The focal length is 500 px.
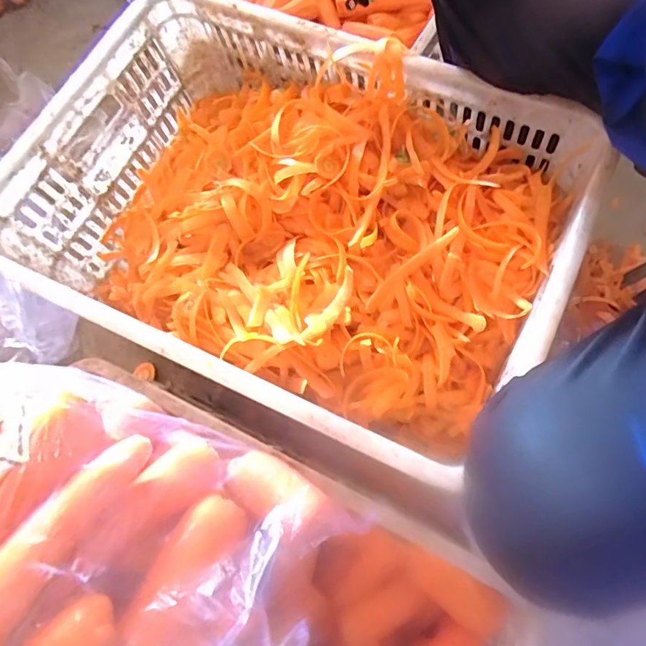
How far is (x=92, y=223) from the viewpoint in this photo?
2.374ft

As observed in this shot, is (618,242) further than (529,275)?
Yes

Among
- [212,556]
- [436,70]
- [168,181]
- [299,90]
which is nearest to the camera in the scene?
[212,556]

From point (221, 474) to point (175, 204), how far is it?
39.2 centimetres

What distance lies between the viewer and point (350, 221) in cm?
61.5

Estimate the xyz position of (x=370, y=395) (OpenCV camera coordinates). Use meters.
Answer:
(0.060, 0.085, 0.592)

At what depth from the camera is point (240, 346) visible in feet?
1.917

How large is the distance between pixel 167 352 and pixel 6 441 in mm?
142

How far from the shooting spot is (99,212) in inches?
28.53

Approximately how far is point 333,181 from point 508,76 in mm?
222

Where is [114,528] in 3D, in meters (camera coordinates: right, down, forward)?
(-0.148, 0.148, 0.390)

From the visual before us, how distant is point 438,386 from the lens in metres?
0.593

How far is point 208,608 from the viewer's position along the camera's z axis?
0.368 meters

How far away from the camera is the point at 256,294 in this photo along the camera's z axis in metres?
0.618

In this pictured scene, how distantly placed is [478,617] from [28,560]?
1.234 feet

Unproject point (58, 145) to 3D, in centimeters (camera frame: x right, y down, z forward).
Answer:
(-31.2, -21.5, 62.6)

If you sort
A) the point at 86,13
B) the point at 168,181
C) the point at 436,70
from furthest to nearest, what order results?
the point at 86,13
the point at 168,181
the point at 436,70

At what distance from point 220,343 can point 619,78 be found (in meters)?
0.488

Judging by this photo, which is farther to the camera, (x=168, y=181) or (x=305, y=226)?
(x=168, y=181)

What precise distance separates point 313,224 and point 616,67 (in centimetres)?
37.2

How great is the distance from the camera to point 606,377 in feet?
0.935

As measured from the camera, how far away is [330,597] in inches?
20.32

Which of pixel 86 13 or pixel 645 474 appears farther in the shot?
pixel 86 13
